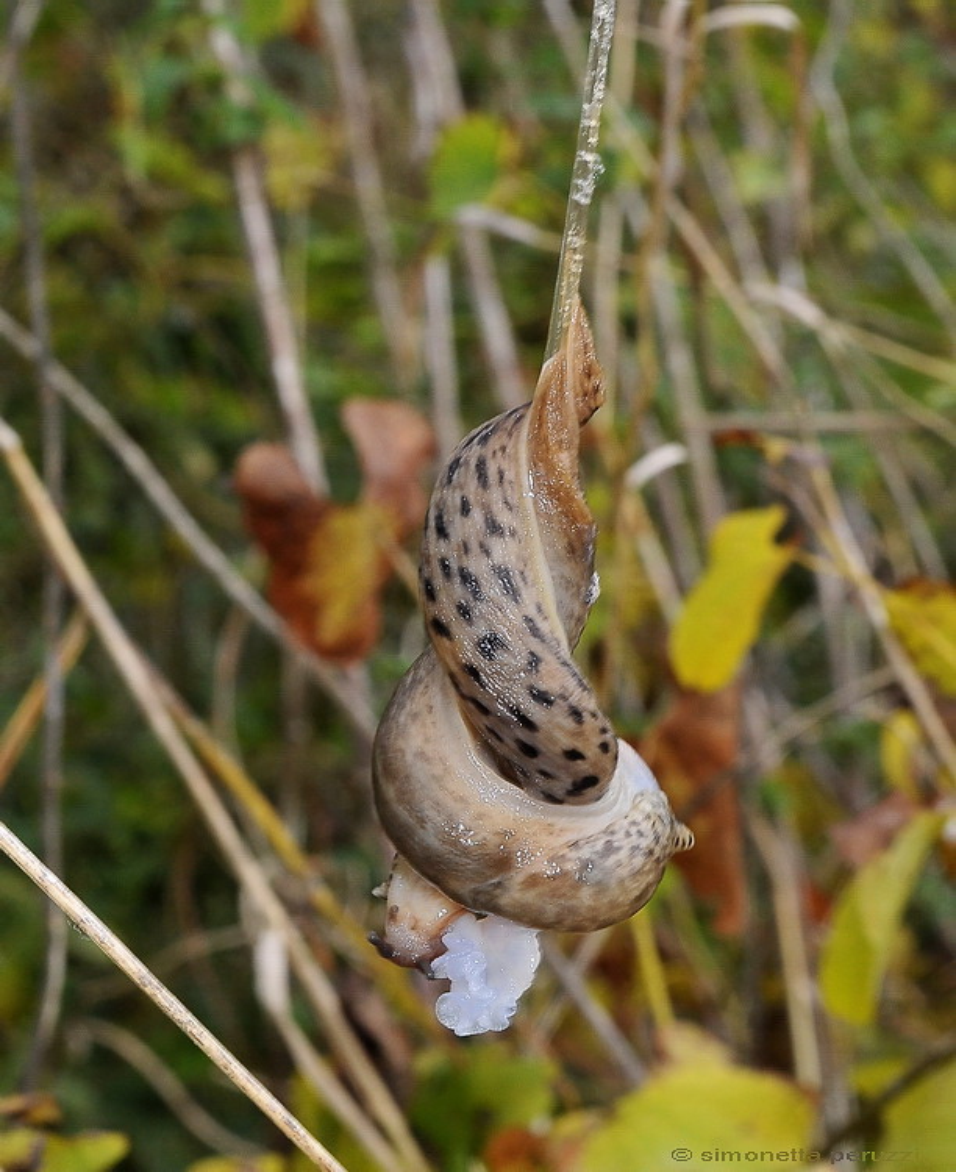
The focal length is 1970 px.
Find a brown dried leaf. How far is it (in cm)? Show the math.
Location: (335, 533)
Edge pixels: (303, 639), (378, 402)
Size in the image = sqrt((378 - 303)**2 + (639 - 402)**2) = 249 px
True size ~ 5.2 cm
Distance from the camera = focal length * true size / size in the image = 1970 * 5.2 / 249 = 41.1 cm
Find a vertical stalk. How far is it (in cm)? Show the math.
Location: (49, 580)
Edge pixels: (17, 57), (33, 1080)
Size in the image = sqrt((33 - 17)**2 + (1080 - 57)**2) = 1023 px
True size ~ 21.2 cm
Distance from the camera = focal length * true size / size in the image = 1970 * 21.2 / 1023 = 40.8 cm
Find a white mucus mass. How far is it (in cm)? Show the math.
Location: (485, 972)
Edge pixels: (460, 1036), (505, 919)
Size in the image = sqrt((505 - 460)**2 + (1036 - 919)**2) = 125 px
True size ~ 1.7 cm
Distance from the camera = focal length * true size / size in the image = 1970 * 1.7 / 125 = 26.8 cm
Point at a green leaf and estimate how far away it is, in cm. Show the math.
Location: (872, 922)
Edge pixels: (833, 1013), (920, 813)
Size in the image = sqrt((920 - 833)**2 + (1013 - 813)**2) = 218 px
True size ~ 4.1 cm
Distance from the camera = focal length * true size / size in the image = 1970 * 4.1 / 218 = 37.1 cm
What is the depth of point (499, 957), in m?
0.267
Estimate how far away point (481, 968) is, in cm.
26.5
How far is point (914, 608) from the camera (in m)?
0.393
